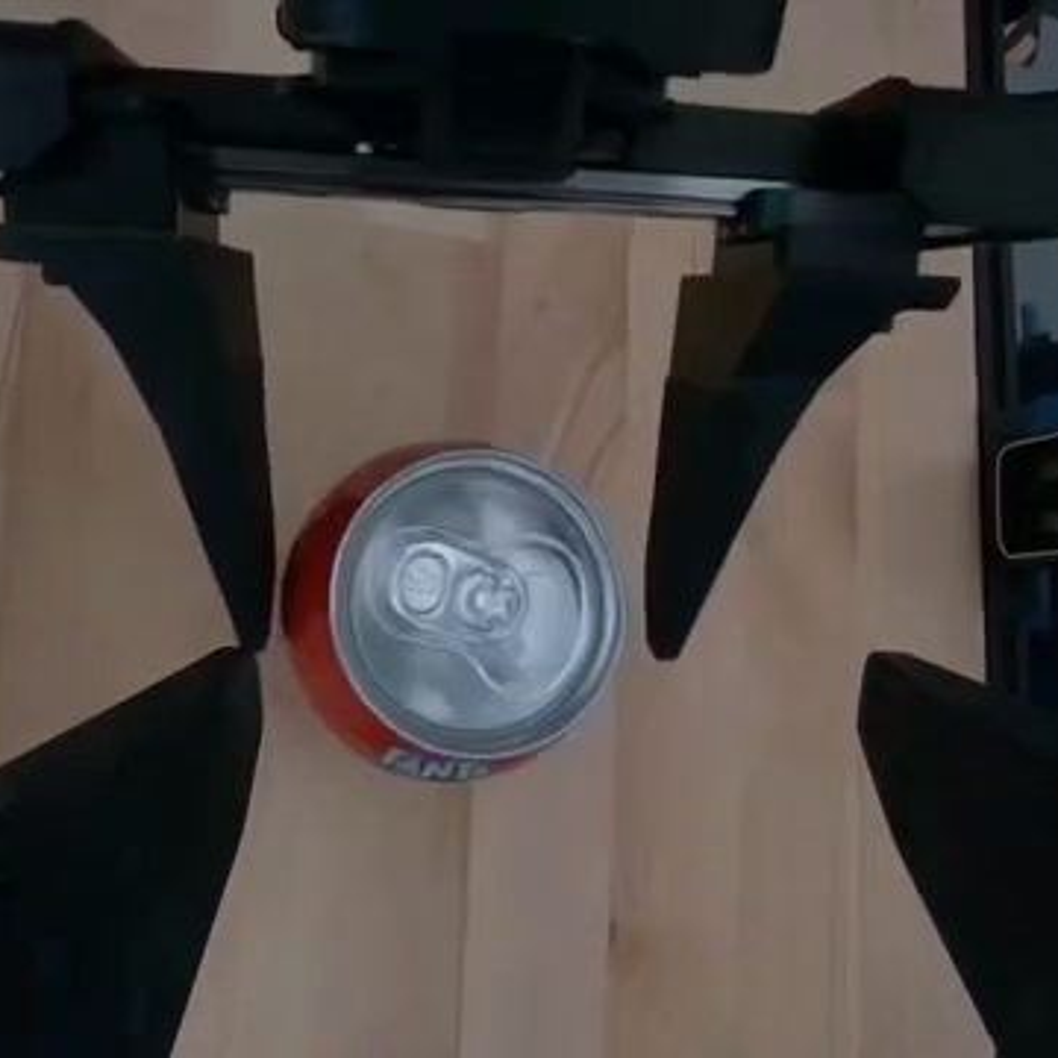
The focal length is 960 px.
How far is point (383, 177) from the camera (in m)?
0.152
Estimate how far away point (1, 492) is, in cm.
25.7
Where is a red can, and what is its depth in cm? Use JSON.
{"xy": [454, 603], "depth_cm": 16.8}
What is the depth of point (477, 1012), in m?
0.278
